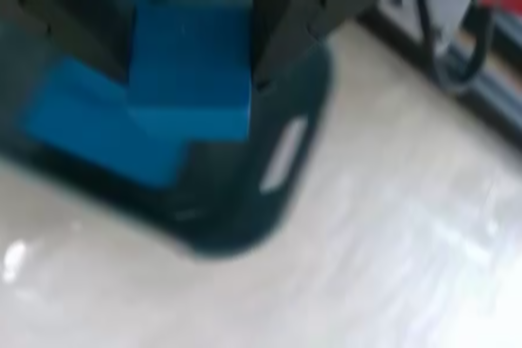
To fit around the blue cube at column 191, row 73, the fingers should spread 2.9 centimetres.
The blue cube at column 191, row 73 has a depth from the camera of 8.9 centimetres.
